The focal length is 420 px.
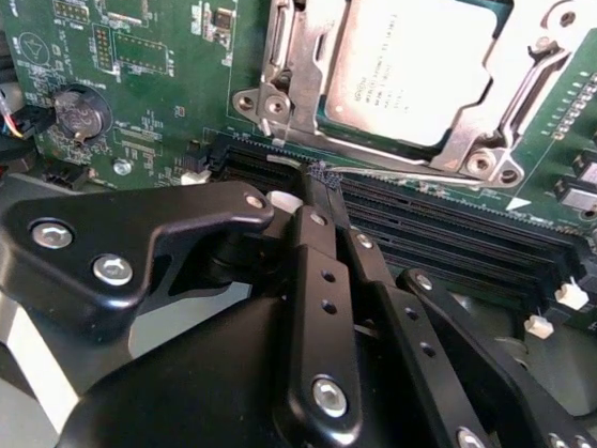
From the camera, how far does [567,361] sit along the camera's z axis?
177 mm

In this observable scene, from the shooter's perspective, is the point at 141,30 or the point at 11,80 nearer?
the point at 141,30

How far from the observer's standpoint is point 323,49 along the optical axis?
12.4 cm

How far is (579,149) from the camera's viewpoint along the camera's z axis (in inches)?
5.30

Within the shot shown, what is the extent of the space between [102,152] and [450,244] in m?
0.151

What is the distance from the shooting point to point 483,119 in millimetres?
129

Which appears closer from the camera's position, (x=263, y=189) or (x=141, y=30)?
(x=141, y=30)

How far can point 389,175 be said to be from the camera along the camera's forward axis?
15.4cm

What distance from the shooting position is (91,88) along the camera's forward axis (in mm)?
159

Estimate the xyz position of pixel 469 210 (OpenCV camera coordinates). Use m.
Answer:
(0.062, -0.005, 0.157)

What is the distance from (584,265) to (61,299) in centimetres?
15.5

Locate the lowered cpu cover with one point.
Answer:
(304, 57)

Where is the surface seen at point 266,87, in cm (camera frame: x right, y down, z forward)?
(-1.0, -4.5, 13.6)

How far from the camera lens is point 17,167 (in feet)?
0.595

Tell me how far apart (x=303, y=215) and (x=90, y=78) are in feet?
0.342

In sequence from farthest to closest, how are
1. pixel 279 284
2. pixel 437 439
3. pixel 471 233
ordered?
pixel 471 233, pixel 279 284, pixel 437 439

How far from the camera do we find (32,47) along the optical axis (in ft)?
0.502

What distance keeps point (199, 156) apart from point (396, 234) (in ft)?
0.270
